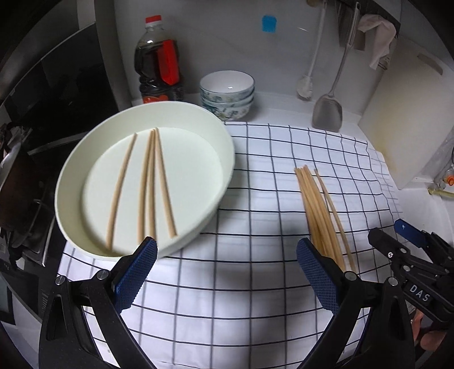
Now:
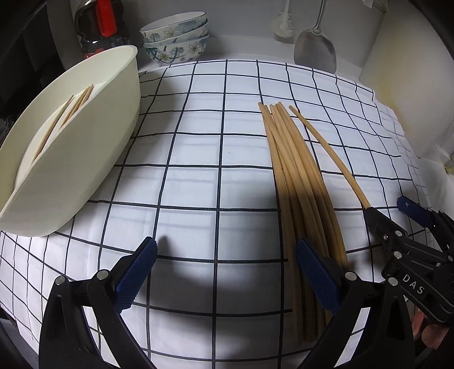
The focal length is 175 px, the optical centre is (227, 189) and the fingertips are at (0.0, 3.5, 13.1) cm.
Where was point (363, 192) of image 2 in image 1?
[350, 223]
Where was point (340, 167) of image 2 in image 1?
[339, 208]
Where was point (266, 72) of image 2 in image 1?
[295, 137]
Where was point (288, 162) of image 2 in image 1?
[313, 209]
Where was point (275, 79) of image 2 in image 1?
[301, 144]
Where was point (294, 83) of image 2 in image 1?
[313, 146]
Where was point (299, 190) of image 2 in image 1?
[319, 224]
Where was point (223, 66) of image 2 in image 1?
[267, 131]
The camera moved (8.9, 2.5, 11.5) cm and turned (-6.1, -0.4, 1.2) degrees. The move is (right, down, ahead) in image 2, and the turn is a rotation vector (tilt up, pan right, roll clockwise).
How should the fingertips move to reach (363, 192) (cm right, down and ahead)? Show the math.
In image 1: (350, 223)
Lens distortion: too large to triangulate
Depth ≈ 14.1 cm
Right of the camera ≈ 14.1 cm
Down from the camera ≈ 0.3 cm
From the fingertips = (right, down, depth) - fingertips = (14.1, 0.3, 14.1) - (0.0, 3.5, 13.1) = (14.1, -3.2, 1.0) cm
Between the fingers? no
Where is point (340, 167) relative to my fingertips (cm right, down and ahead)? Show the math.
In image 1: (339, 208)
Lens distortion: too large to triangulate
Depth ≈ 15.4 cm
Right of the camera ≈ 11.8 cm
Down from the camera ≈ -2.4 cm
From the fingertips = (right, down, depth) - fingertips = (11.8, -2.4, 15.4) - (0.0, 3.5, 13.1) = (11.8, -5.9, 2.3) cm
Between the fingers? no
